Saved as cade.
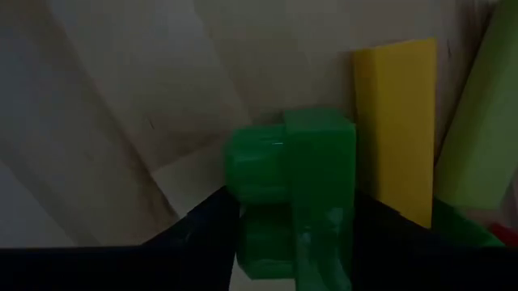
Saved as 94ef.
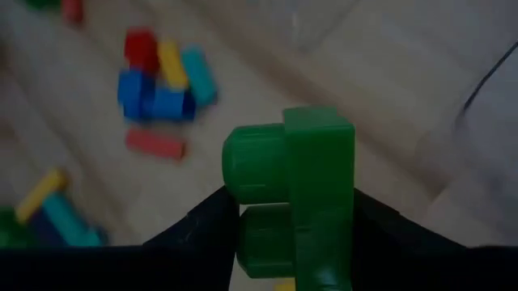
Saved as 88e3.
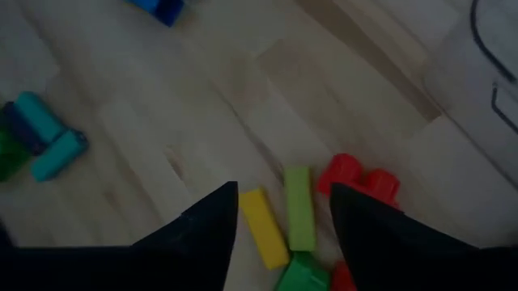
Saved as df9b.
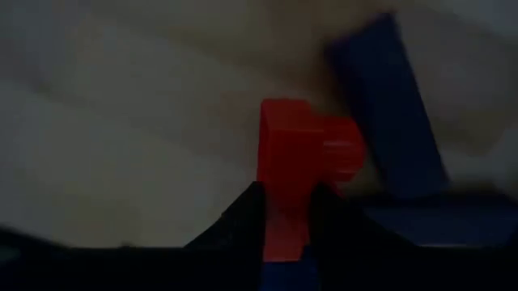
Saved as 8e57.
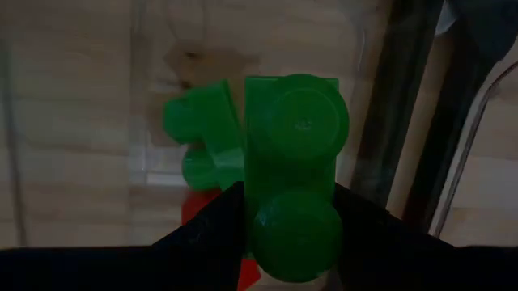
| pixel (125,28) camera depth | 149 millimeters |
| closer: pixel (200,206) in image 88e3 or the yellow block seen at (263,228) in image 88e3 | pixel (200,206) in image 88e3 |
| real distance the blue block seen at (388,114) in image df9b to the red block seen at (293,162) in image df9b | 40 millimeters |
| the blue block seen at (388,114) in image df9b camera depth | 95 millimeters |
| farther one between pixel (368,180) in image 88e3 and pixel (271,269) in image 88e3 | pixel (271,269) in image 88e3 |
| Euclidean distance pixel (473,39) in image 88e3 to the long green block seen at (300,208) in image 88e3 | 205 millimeters |
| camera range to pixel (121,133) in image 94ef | 343 millimeters |
